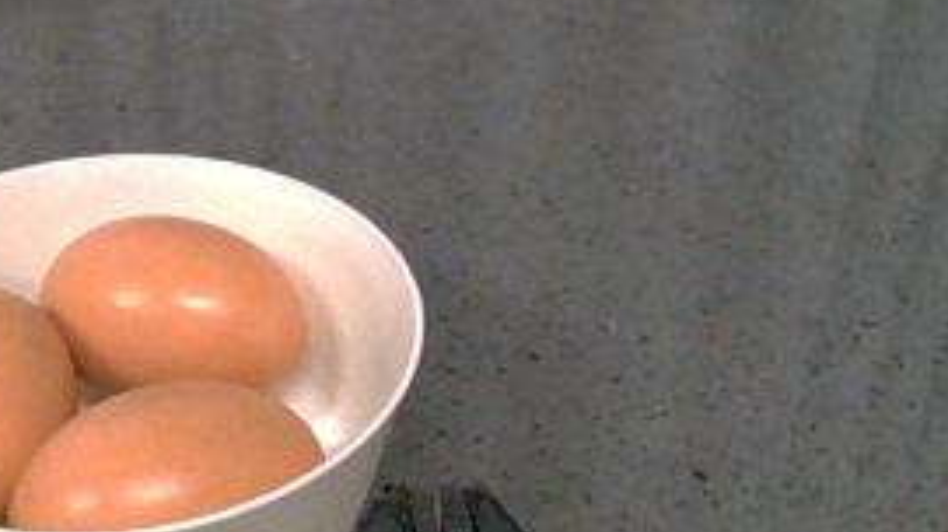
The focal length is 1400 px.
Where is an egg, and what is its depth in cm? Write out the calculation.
Position in the image: (155, 456)
Edge pixels: (19, 485), (302, 422)
Size in the image = sqrt((302 - 19)**2 + (485 - 422)**2) = 290 px
Actual size ~ 5.0 cm
Depth = focal length * actual size / size in the image = 1400 * 5.0 / 290 = 24.1 cm
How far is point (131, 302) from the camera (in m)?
0.281
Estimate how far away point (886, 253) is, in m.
0.362
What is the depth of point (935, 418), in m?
0.307
